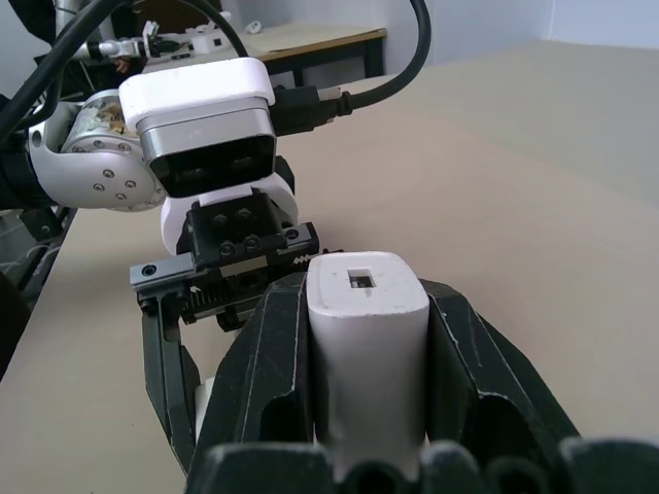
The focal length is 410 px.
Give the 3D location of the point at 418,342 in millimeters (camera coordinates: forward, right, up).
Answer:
(71, 17, -17)

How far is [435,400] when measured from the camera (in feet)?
0.228

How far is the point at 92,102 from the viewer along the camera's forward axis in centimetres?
24.5

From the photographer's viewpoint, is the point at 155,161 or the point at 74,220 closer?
the point at 155,161

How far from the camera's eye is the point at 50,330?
0.279 meters

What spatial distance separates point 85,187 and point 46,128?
38 millimetres

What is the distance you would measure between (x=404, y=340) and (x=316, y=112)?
0.125 m

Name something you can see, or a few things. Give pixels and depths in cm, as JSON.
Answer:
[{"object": "white charger", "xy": [367, 340], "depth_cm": 6.9}]

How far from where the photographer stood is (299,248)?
0.185m

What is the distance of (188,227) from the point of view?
0.184 meters

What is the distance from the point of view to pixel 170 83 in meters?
0.134

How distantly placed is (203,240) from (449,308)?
124 mm

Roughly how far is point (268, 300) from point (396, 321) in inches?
0.93

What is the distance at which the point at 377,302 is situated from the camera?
2.84 inches

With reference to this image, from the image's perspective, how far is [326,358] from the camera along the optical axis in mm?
71

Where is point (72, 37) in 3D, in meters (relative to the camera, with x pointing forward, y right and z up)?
(0.137, -0.085, 0.070)

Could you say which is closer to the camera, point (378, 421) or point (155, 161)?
point (378, 421)
